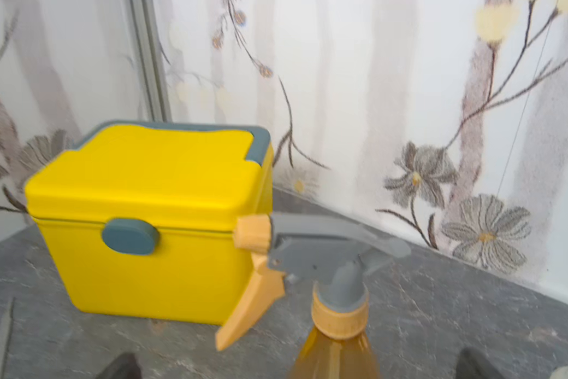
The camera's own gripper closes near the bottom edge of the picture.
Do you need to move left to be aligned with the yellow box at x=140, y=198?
yes
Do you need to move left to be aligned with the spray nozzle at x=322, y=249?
no
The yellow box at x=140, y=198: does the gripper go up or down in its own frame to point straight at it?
down
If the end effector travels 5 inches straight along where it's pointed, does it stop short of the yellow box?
yes
